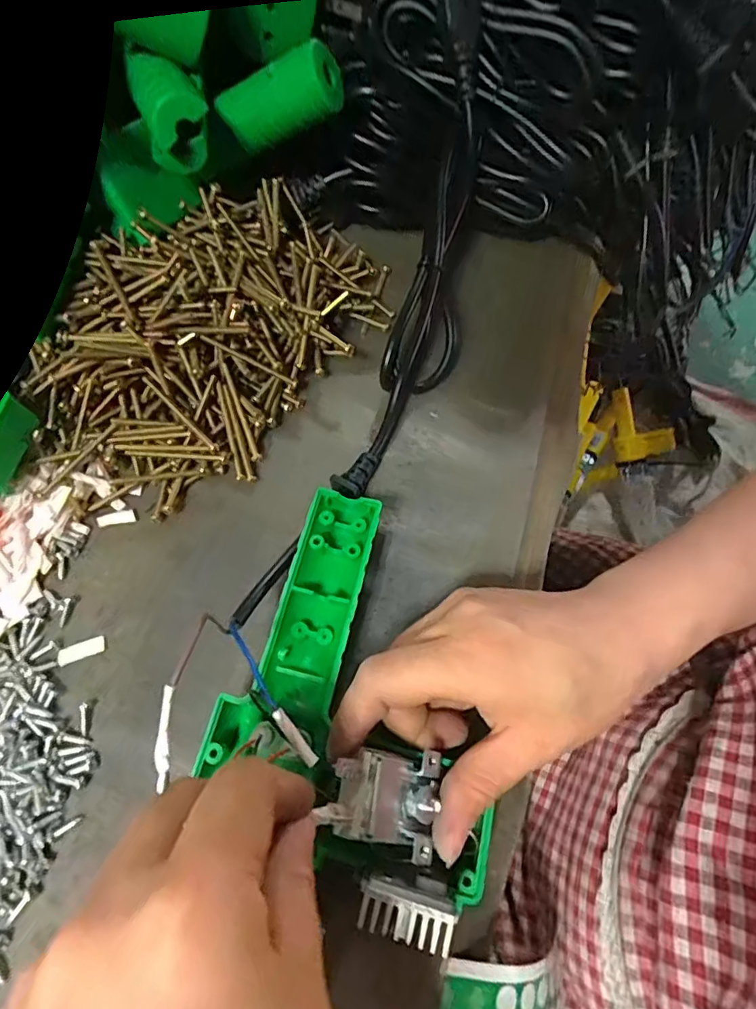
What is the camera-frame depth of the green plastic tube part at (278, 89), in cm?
28.7
